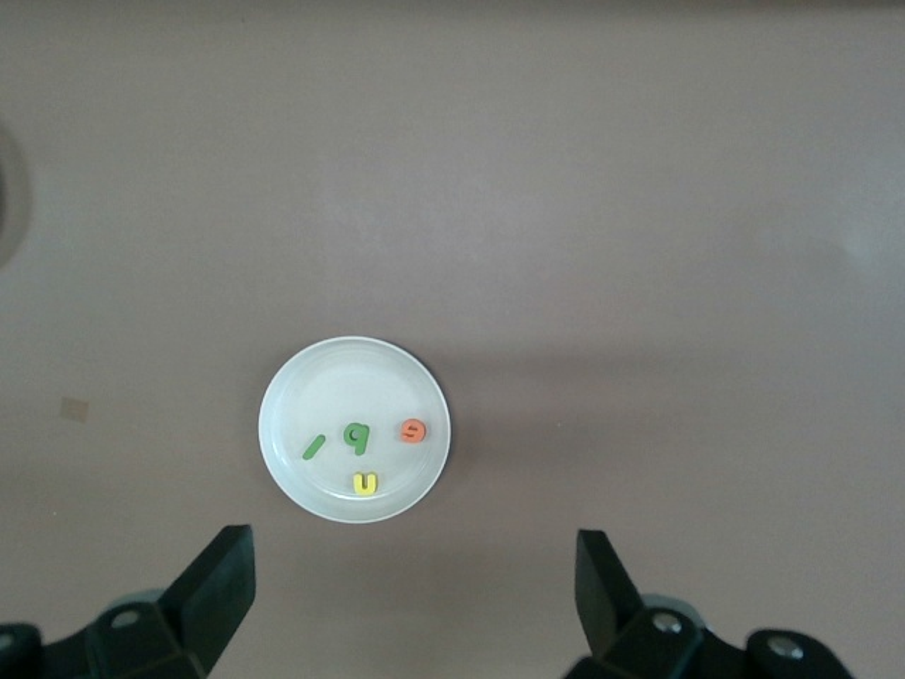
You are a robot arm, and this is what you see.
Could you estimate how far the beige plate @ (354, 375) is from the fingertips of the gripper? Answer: About 0.428 m from the beige plate @ (354, 375).
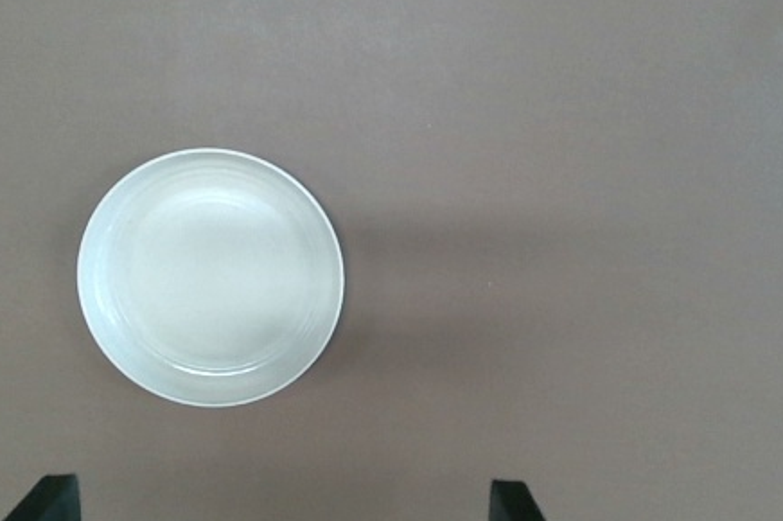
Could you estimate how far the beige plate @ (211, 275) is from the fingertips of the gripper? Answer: About 0.387 m from the beige plate.
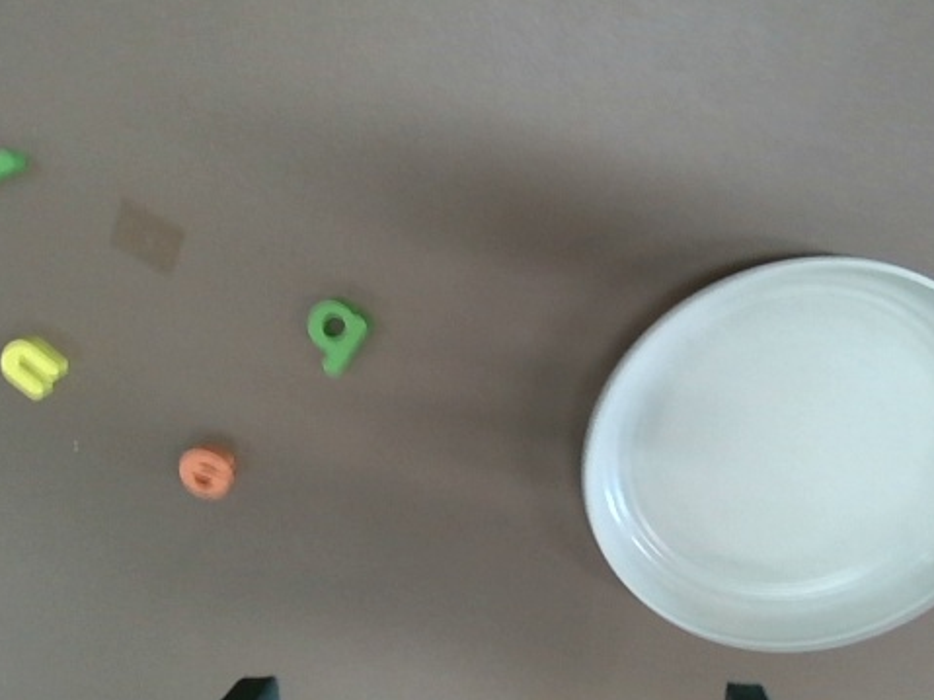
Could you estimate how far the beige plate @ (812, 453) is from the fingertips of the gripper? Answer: About 0.240 m from the beige plate.
